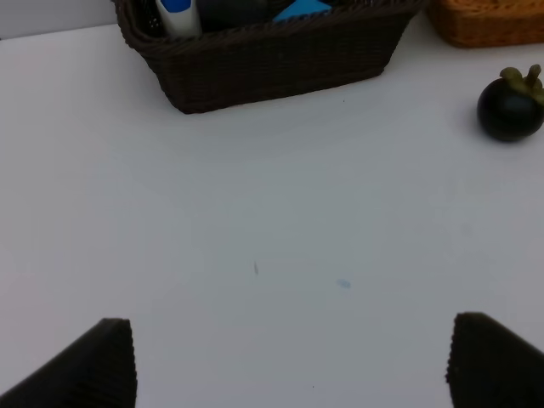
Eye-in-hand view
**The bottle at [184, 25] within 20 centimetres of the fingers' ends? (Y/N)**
N

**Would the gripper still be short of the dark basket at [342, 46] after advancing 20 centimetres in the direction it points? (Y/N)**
Y

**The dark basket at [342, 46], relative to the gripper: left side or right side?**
right

